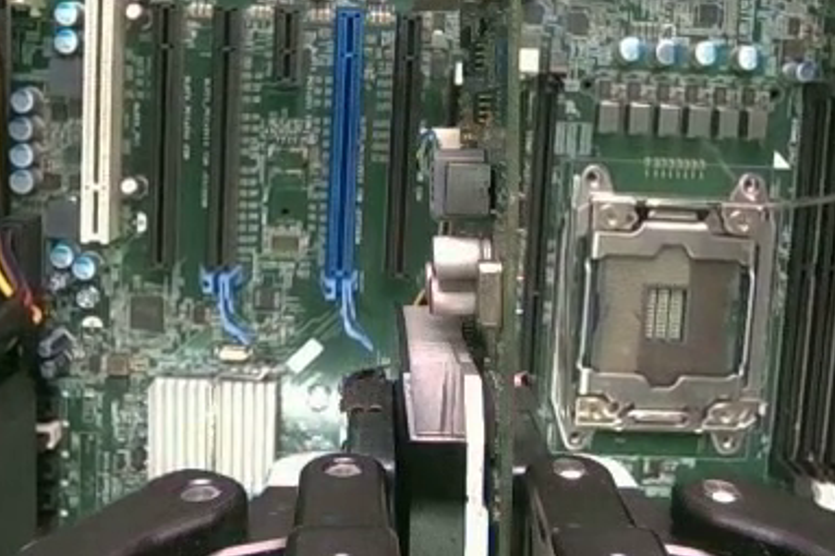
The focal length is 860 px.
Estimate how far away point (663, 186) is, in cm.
30.0
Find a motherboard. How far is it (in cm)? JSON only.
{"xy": [267, 142], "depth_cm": 29.6}
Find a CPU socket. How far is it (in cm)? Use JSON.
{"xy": [663, 286], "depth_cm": 30.1}
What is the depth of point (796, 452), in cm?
30.8
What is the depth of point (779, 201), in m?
0.299
